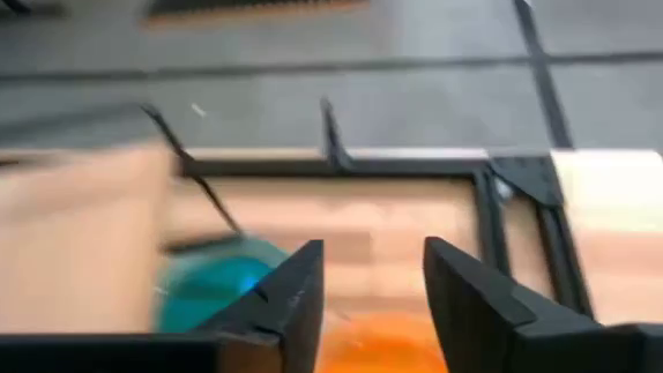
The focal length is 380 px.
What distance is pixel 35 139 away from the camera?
1.89m

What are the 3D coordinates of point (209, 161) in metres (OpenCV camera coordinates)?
(-0.134, -0.028, 0.419)

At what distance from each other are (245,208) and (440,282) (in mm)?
338

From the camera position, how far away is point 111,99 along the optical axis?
201.6 centimetres

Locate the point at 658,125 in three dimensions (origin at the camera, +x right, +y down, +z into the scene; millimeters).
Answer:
(1237, -231, 1371)

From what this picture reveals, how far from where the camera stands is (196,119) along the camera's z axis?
1.80 meters

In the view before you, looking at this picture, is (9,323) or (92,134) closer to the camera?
(9,323)

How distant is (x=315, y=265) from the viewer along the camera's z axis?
0.281 ft

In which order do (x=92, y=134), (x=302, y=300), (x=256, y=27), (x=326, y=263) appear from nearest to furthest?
1. (x=302, y=300)
2. (x=326, y=263)
3. (x=92, y=134)
4. (x=256, y=27)

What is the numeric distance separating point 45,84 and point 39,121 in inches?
12.97

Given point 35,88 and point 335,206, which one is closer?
point 335,206

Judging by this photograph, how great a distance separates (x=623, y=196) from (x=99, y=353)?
0.40 meters

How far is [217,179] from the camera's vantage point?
43.4cm

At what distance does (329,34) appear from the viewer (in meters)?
2.03

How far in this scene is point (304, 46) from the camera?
199.5 cm

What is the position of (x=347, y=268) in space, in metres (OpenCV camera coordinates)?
(0.015, 0.077, 0.350)

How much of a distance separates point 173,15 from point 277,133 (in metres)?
1.40

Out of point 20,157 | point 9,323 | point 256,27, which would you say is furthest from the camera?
point 256,27

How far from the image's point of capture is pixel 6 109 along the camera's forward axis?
211.7cm

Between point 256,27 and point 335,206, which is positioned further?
point 256,27

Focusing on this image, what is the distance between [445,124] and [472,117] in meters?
0.12

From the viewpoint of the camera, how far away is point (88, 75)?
2.18m

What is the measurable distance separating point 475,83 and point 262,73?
1027 mm
